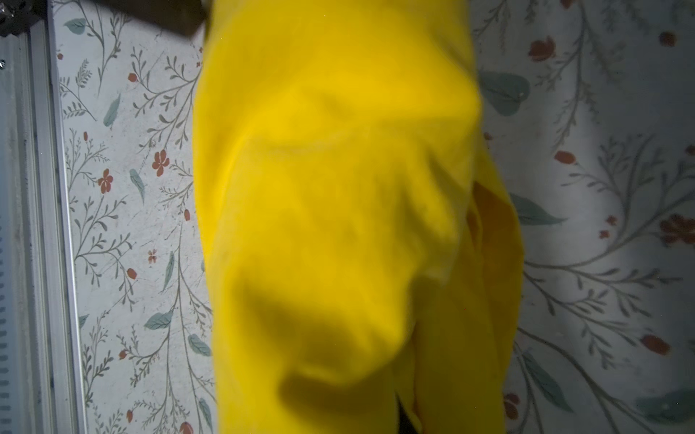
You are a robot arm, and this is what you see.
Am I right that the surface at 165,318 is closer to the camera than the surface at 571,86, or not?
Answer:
no
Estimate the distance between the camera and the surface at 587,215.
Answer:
around 11.6 cm
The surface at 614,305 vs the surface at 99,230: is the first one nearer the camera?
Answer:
yes
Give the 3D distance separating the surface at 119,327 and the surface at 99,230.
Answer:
around 8.2 cm
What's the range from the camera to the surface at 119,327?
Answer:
around 20.9 cm
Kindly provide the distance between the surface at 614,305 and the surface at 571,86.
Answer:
around 9.9 cm
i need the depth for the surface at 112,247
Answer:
around 21.4 cm
